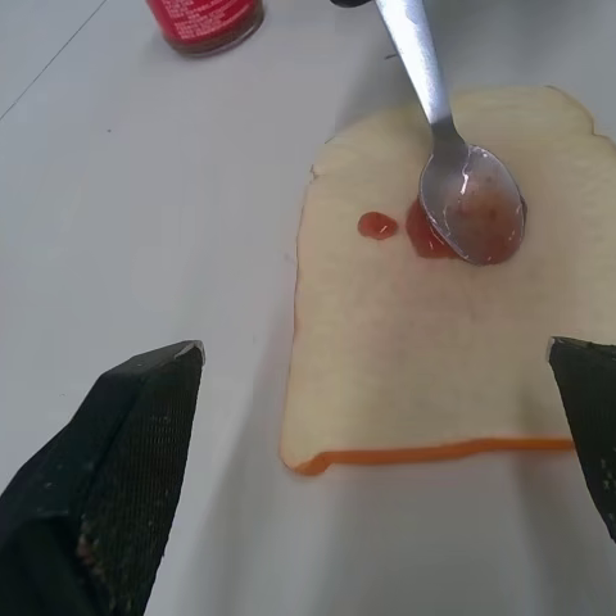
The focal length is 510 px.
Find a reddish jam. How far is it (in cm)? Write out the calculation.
Pixel: (376, 225)
Opposite edges: (358, 225), (397, 225)
Size in the image = 397 - 358 = 39 px
Actual size ≈ 1.3 cm
Distance = focal length × actual size / size in the image = 510 × 1.3 / 39 = 17.0 cm
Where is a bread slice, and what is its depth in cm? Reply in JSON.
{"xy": [419, 353], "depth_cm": 14.1}
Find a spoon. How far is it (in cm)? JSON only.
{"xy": [472, 204], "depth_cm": 15.0}
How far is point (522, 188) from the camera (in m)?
0.158
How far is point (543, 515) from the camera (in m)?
0.121
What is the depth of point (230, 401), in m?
0.160
